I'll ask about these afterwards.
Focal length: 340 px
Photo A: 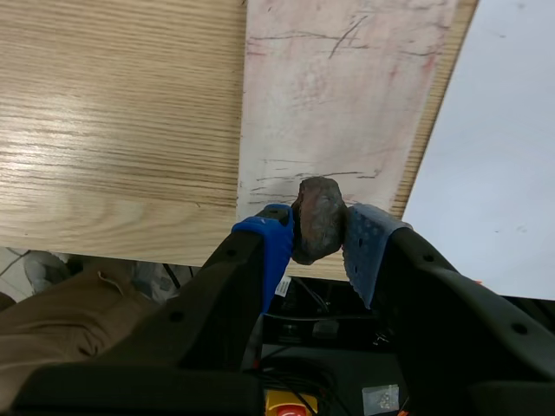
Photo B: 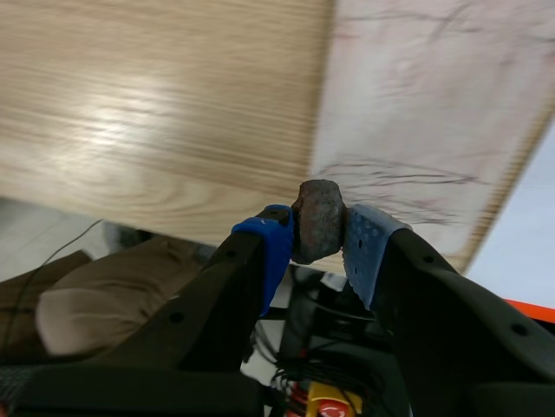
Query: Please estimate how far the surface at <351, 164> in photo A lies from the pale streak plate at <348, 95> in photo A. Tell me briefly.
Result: 26mm
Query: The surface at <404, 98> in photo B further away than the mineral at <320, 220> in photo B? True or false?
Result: false
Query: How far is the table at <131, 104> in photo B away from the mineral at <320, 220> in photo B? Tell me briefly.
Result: Looks like 88mm.
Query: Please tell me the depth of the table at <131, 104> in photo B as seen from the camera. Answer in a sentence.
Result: The table at <131, 104> in photo B sits about 134mm away.
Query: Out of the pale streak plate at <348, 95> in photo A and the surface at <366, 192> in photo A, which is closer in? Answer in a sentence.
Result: The pale streak plate at <348, 95> in photo A is in front.
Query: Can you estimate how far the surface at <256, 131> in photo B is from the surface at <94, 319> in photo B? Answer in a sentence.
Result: My estimate is 412mm.
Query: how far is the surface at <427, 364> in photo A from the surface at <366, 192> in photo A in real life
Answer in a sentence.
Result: My estimate is 68mm.
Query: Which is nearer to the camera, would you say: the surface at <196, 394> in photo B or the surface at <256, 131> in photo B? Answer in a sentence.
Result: The closer one is the surface at <196, 394> in photo B.
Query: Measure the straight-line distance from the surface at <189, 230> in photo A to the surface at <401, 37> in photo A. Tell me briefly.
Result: Around 115mm.
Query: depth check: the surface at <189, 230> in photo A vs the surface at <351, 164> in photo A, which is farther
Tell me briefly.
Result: The surface at <189, 230> in photo A, I'd say.
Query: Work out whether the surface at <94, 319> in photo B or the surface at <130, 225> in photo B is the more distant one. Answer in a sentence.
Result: That would be the surface at <94, 319> in photo B.
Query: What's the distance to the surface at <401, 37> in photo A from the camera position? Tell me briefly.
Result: 111mm.
